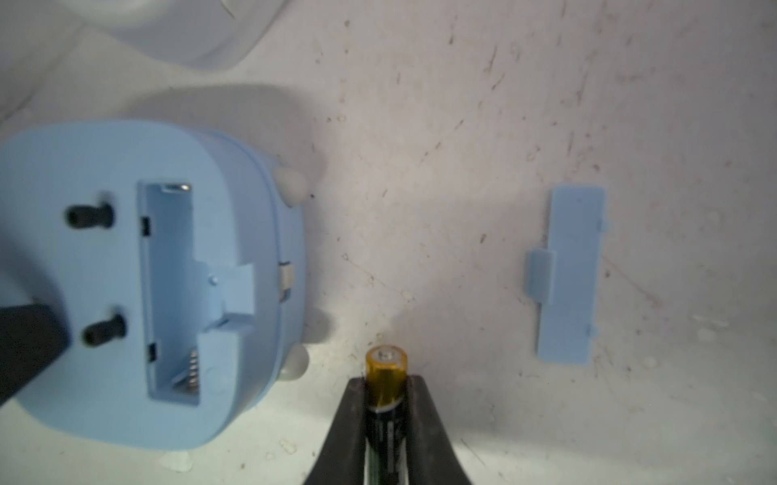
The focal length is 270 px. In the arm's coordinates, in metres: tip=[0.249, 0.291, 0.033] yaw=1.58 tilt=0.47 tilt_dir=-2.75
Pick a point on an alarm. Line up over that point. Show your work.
Alarm: at (146, 273)
Spot straight below the gripper: (385, 391)
Error right in the image ≈ -0.062 m
Error up in the image ≈ 0.041 m
Image right, in the arm's axes = (cos(yaw), sin(yaw)) = (cos(1.58), sin(1.58)) = (-0.009, 1.000)
Image up, in the arm's axes = (-sin(yaw), cos(yaw)) = (-1.000, -0.009)
Move = error right · image right + error up · image up = -0.062 · (-0.009, 1.000) + 0.041 · (-1.000, -0.009) = (-0.040, -0.062) m
Goal = tip + move = (0.249, 0.291) + (-0.040, -0.062) = (0.209, 0.229) m
Distance to move = √((-0.040)² + (-0.062)²) = 0.074 m
Lined up to begin with (within 0.02 m)? 0.074 ≥ 0.02, so no
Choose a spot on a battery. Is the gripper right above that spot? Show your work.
Battery: at (385, 365)
Spot straight below the gripper: (385, 391)
Error right in the image ≈ 0.002 m
Error up in the image ≈ 0.013 m
Image right, in the arm's axes = (cos(yaw), sin(yaw)) = (cos(1.58), sin(1.58)) = (-0.009, 1.000)
Image up, in the arm's axes = (-sin(yaw), cos(yaw)) = (-1.000, -0.009)
Move = error right · image right + error up · image up = 0.002 · (-0.009, 1.000) + 0.013 · (-1.000, -0.009) = (-0.013, 0.002) m
Goal = tip + move = (0.249, 0.291) + (-0.013, 0.002) = (0.236, 0.293) m
Distance to move = √((-0.013)² + 0.002²) = 0.013 m
Lined up (within 0.02 m)? 0.013 < 0.02, so yes
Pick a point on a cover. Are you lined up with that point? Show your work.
Cover: at (566, 277)
Spot straight below the gripper: (385, 391)
Error right in the image ≈ 0.061 m
Error up in the image ≈ 0.037 m
Image right, in the arm's axes = (cos(yaw), sin(yaw)) = (cos(1.58), sin(1.58)) = (-0.009, 1.000)
Image up, in the arm's axes = (-sin(yaw), cos(yaw)) = (-1.000, -0.009)
Move = error right · image right + error up · image up = 0.061 · (-0.009, 1.000) + 0.037 · (-1.000, -0.009) = (-0.038, 0.061) m
Goal = tip + move = (0.249, 0.291) + (-0.038, 0.061) = (0.211, 0.352) m
Distance to move = √((-0.038)² + 0.061²) = 0.072 m
Lined up (within 0.02 m)? 0.072 ≥ 0.02, so no
